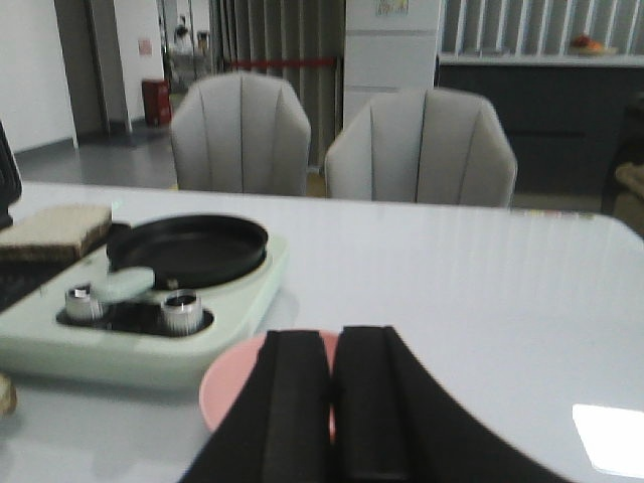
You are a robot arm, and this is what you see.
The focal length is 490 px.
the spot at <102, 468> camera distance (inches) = 13
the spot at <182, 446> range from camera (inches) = 14
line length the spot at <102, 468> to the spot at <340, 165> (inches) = 40
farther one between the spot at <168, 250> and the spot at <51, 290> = spot at <168, 250>
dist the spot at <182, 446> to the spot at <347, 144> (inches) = 40
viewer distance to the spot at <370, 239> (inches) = 29
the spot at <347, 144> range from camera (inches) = 51
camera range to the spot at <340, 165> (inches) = 50
